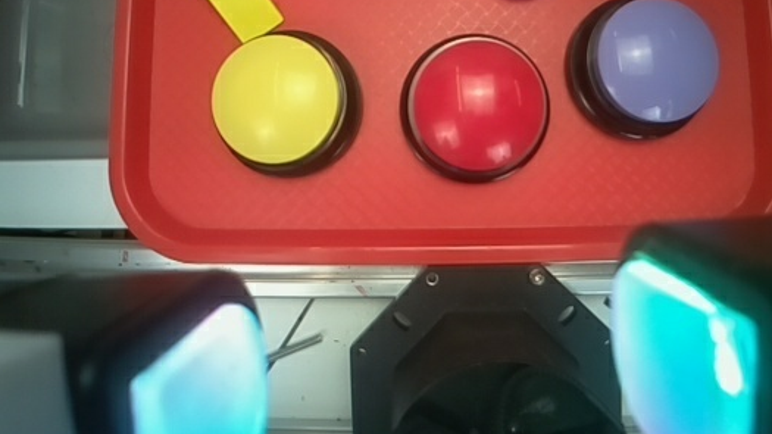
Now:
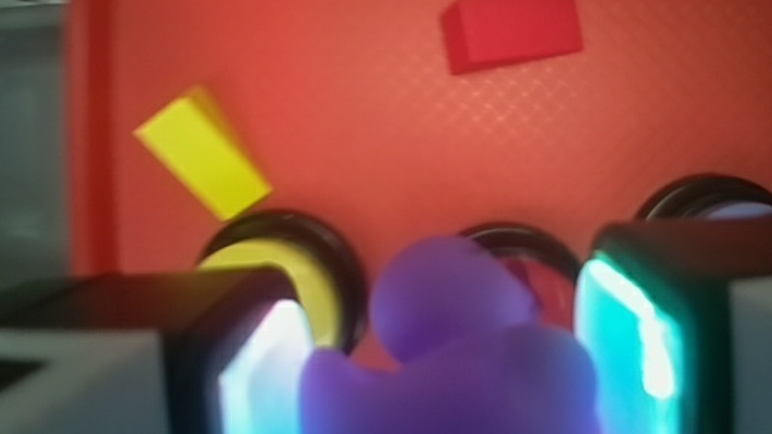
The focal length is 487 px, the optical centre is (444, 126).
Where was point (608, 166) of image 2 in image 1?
out of view
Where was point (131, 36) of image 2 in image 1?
out of view
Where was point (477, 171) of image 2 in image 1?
[449, 0]
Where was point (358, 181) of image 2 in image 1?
[354, 10]
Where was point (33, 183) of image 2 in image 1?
[75, 37]
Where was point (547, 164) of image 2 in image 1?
out of view
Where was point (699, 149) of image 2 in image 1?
out of view
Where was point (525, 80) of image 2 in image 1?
out of view
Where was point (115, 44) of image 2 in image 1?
out of view
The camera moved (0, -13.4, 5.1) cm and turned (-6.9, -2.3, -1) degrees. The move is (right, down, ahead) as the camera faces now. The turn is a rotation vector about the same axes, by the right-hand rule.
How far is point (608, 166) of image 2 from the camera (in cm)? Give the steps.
Same point in image 1: out of view, so can't triangulate
Depth by eye ~ 23.4 cm
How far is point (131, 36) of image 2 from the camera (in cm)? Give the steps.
Same point in image 1: out of view, so can't triangulate
Depth by eye ~ 23.9 cm
